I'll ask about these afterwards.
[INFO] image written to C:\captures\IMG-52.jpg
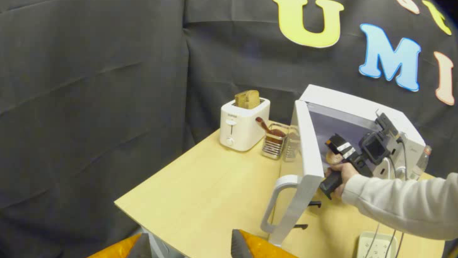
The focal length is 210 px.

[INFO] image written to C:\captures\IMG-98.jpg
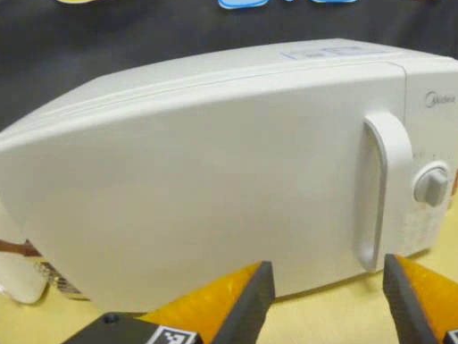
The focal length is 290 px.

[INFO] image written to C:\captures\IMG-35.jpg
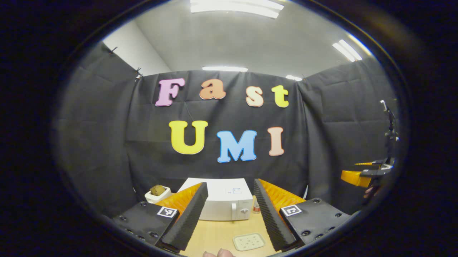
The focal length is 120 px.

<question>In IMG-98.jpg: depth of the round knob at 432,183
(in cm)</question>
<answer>20.5</answer>
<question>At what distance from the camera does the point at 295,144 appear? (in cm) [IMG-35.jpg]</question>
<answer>106.0</answer>
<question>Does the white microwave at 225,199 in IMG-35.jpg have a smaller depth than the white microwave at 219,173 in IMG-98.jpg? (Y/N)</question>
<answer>N</answer>
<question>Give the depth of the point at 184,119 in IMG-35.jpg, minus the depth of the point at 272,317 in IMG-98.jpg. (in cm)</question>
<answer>68.5</answer>
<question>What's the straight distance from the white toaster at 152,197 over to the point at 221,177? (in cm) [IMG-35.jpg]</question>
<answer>64.0</answer>
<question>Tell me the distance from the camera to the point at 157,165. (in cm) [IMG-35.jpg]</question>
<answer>84.1</answer>
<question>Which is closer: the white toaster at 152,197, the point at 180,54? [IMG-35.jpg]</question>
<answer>white toaster at 152,197</answer>
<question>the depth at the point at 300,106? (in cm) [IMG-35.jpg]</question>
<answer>111.7</answer>
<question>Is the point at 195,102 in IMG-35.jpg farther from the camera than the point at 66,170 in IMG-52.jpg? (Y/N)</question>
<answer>Y</answer>
